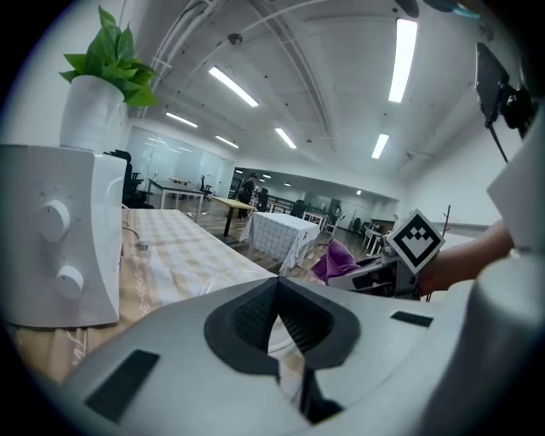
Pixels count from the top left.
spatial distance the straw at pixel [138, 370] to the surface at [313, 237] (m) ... not in view
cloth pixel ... [334, 260]
